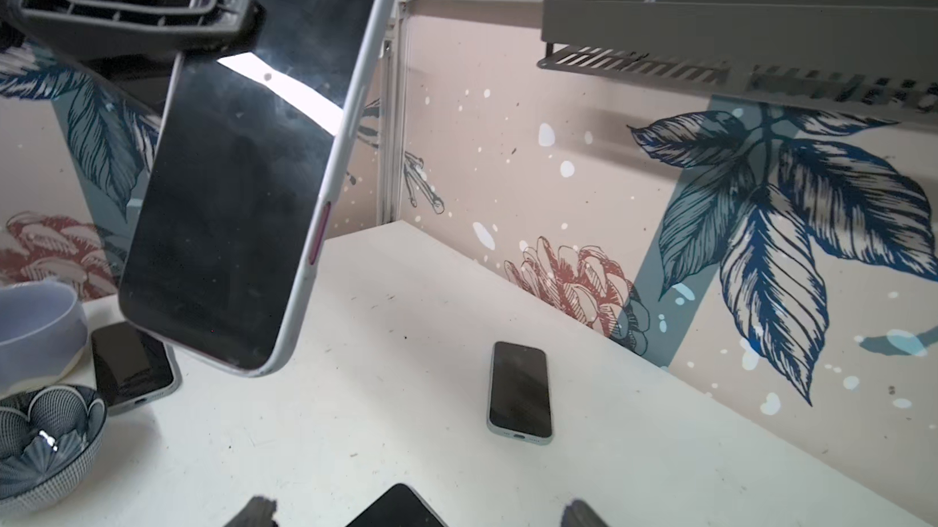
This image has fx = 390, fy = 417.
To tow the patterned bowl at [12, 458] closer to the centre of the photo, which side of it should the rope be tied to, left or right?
Right

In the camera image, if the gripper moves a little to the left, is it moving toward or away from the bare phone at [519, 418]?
Away from

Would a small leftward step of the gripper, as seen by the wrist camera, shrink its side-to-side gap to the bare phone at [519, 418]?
No

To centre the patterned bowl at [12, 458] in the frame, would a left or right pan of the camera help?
Left

